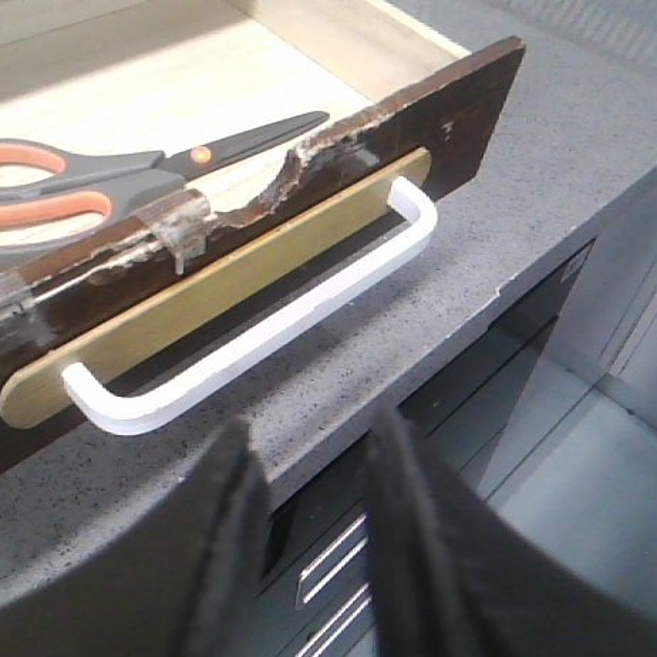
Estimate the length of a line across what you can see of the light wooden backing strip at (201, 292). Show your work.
Real span ≈ 19.6 cm
Edge pixels: (0, 414), (429, 156)
Apparent span = sqrt((429 - 0)^2 + (414 - 156)^2) = 501 px
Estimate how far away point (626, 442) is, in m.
1.29
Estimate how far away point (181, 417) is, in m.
0.38
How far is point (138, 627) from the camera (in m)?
0.06
